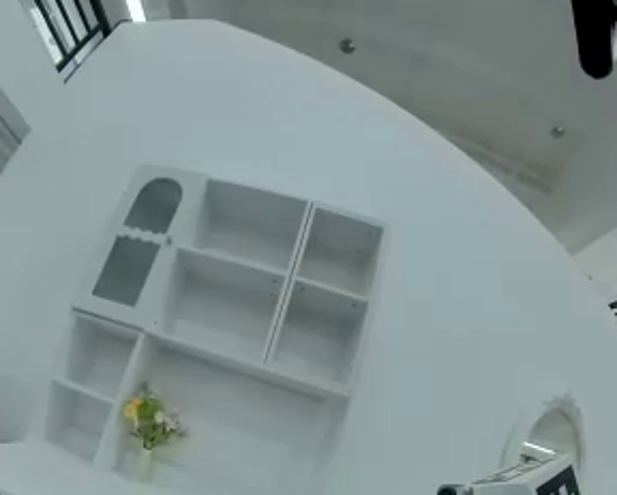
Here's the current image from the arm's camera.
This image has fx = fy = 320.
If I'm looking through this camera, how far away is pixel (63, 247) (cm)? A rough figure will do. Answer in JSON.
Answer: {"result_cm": 132}
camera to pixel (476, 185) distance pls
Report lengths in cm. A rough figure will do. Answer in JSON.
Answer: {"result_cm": 195}
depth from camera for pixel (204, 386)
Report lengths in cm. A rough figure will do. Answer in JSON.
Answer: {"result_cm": 112}
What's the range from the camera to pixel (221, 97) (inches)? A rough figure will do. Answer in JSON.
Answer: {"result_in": 78}
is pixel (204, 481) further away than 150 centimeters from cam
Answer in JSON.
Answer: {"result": false}
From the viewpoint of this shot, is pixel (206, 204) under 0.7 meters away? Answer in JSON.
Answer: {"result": false}
